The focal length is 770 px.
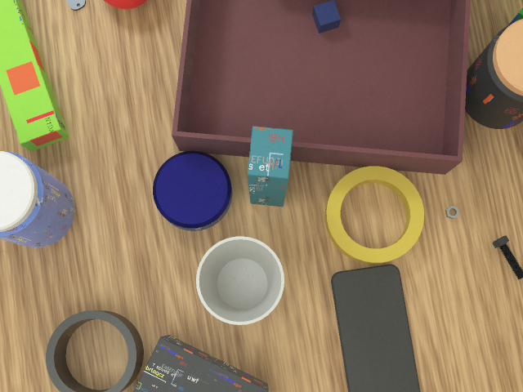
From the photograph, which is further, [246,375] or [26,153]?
[26,153]

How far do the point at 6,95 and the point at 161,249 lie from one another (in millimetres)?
238

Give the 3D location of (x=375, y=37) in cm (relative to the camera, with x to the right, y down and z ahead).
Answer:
(13.1, -18.3, 88.1)

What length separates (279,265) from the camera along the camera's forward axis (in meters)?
0.76

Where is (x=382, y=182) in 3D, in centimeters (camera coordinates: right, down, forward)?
(13.4, -1.5, 84.5)

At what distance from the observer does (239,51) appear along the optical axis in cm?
87.9

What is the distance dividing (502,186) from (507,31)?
18.9cm

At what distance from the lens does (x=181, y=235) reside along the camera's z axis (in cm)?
84.9

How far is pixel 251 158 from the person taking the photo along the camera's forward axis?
0.68 meters

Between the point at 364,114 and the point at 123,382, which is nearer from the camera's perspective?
the point at 123,382

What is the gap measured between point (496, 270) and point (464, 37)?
0.26m

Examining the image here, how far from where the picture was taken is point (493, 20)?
0.89 m

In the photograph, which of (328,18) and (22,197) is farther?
(328,18)

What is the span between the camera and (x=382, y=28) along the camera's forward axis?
2.897 feet

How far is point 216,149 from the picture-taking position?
0.84 m

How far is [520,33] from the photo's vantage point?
0.75 metres

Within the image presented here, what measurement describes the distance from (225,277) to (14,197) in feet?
0.81
